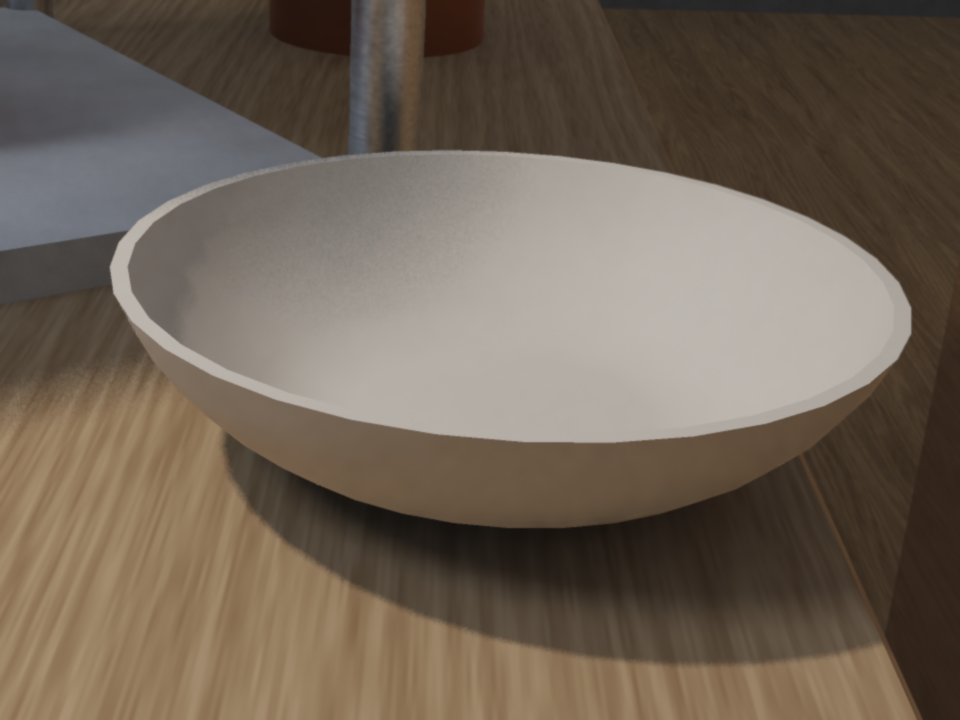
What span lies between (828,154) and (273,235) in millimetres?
2505

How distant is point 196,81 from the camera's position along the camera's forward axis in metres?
0.537

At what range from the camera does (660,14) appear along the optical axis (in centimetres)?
381.0

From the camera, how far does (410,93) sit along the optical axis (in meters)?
0.377

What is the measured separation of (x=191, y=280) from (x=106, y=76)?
21.1 cm

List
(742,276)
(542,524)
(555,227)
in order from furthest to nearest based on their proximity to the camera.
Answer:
1. (555,227)
2. (742,276)
3. (542,524)

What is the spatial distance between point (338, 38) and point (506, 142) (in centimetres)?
12.7

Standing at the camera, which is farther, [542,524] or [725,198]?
[725,198]

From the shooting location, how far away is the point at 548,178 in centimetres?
34.6

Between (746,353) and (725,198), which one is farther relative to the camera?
(725,198)

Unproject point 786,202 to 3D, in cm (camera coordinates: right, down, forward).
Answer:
(49.4, -25.4, 243.8)

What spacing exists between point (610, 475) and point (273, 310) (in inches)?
4.45

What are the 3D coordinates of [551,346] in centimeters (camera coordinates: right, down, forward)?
(1.6, -0.3, 32.9)

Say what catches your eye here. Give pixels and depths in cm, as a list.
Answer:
- bowl (508, 330): 33.3 cm

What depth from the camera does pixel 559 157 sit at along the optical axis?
0.348 m

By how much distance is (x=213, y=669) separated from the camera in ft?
0.731

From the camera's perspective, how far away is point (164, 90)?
47.4cm

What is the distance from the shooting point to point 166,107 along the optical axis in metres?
0.456
